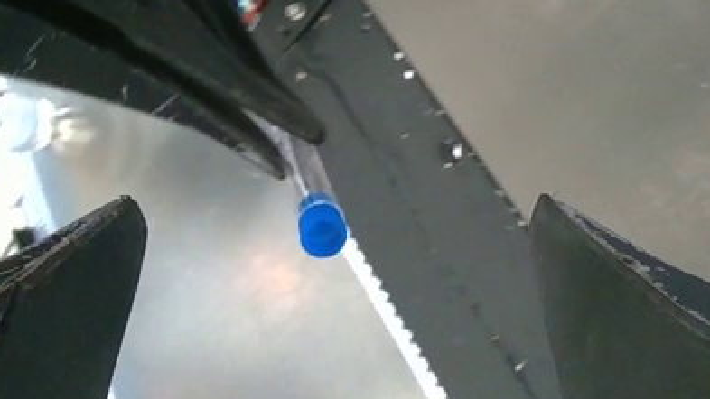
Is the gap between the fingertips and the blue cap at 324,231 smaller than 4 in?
Yes

